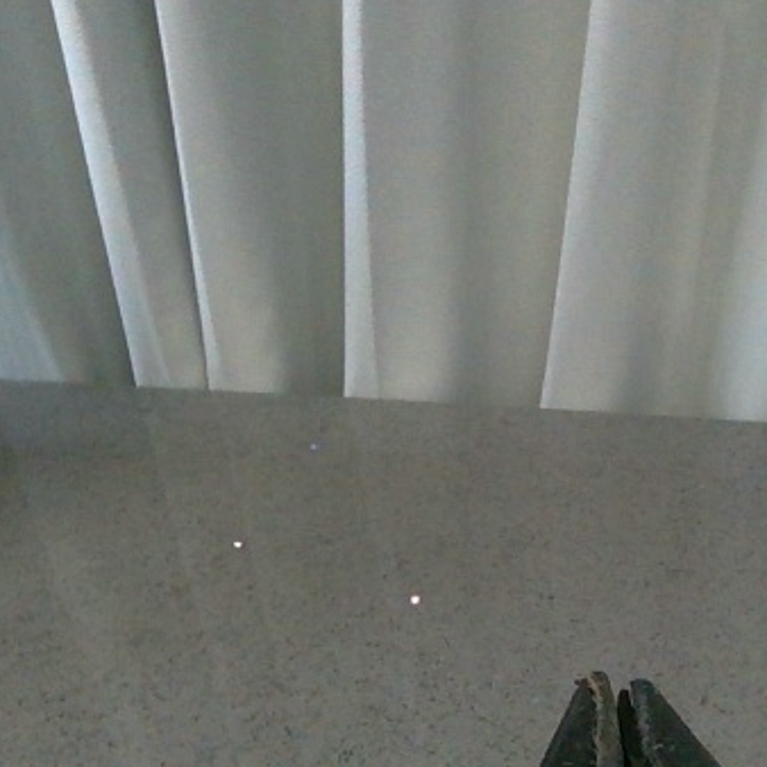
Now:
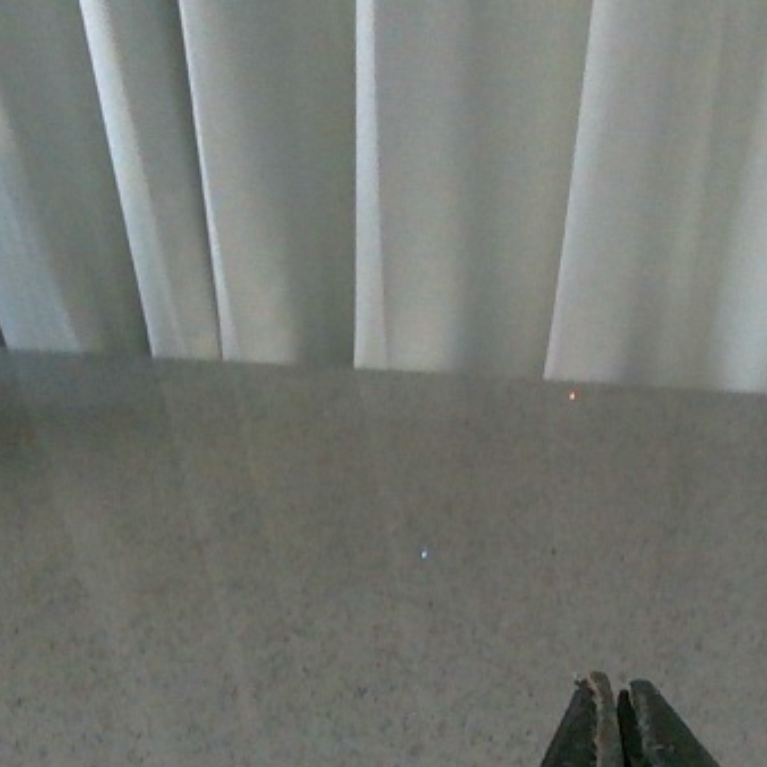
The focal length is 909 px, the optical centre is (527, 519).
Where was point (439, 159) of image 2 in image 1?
[429, 183]
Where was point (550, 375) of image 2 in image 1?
[547, 404]
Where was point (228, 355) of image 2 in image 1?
[213, 384]
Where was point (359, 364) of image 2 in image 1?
[349, 393]
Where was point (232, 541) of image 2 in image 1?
[213, 586]
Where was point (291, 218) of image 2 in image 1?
[277, 244]
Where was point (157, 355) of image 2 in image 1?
[141, 385]
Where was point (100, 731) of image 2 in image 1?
out of view
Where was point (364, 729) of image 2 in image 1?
out of view
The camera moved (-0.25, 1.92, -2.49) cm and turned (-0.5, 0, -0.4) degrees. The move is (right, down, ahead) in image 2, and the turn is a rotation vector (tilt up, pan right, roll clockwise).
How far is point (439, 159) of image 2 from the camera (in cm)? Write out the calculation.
Match in image 1: (429, 183)
Lens distortion: small
Corrected for the turn = (429, 183) rotated by (0.5, 0, 0.4) degrees = (431, 173)
Parallax in y = 173 - 159 = 14 px
Pixels from centre = 173 - 519 = -346 px
Depth = (focal length × move down - pixels from centre × move ahead) / parallax = (909 × 1.92 - (-346) × (-2.49)) / 14 = (1745.28 - 861.54) / 14 = 883.74 / 14 = 63.1 cm
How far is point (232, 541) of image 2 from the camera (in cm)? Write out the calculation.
Match in image 1: (213, 586)
Lens distortion: small
Corrected for the turn = (213, 586) rotated by (0.5, 0, 0.4) degrees = (213, 576)
Parallax in y = 576 - 541 = 35 px
Pixels from centre = 576 - 519 = 57 px
Depth = (focal length × move down - pixels from centre × move ahead) / parallax = (909 × 1.92 - 57 × (-2.49)) / 35 = (1745.28 - (-141.93)) / 35 = 1887.21 / 35 = 53.9 cm
